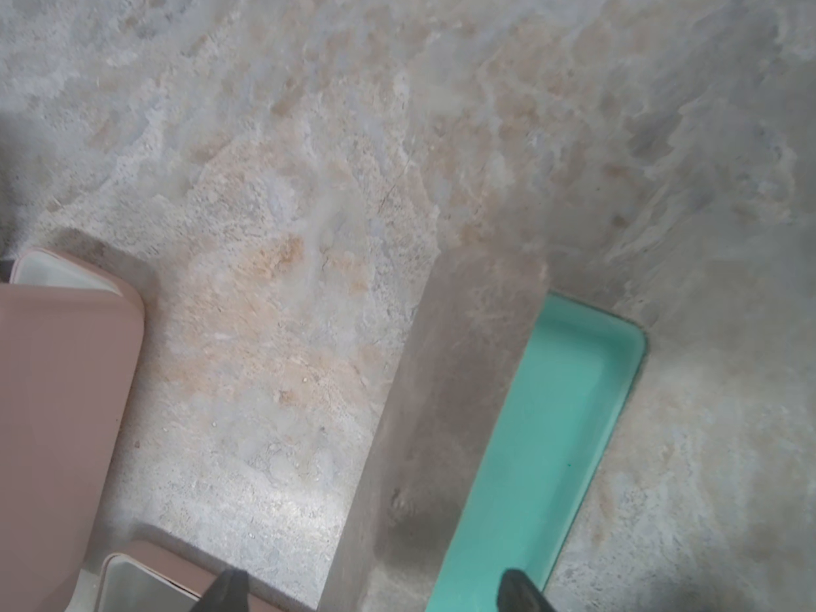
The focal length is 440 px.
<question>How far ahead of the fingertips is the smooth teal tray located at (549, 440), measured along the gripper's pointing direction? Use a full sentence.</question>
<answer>Depth-wise, along the approach, the smooth teal tray located at (549, 440) lies in front of the fingers by 7.2 cm.</answer>
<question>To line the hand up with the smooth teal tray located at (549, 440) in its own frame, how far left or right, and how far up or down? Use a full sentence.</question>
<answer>The sideways and vertical offset from the gripper's axis to the smooth teal tray located at (549, 440) is 6.7 cm to the right and 2.2 cm down.</answer>
